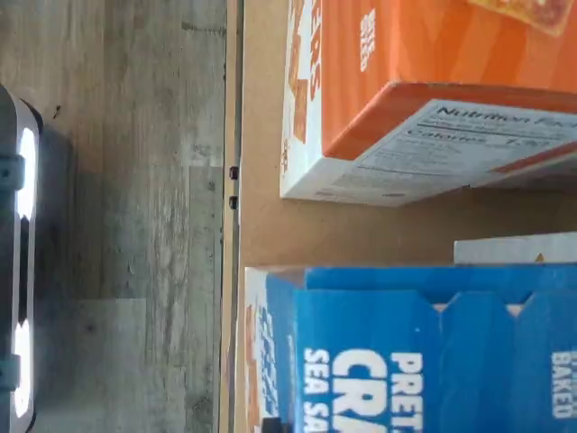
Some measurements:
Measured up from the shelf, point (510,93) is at 0.208 m.
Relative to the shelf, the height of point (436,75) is 0.210 m.
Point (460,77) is 0.211 m above the shelf.
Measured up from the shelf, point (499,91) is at 0.209 m.
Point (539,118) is 0.195 m above the shelf.
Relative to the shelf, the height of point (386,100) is 0.197 m.
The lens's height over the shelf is 0.319 m.
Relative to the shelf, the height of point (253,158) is 0.000 m.
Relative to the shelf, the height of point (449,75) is 0.210 m.
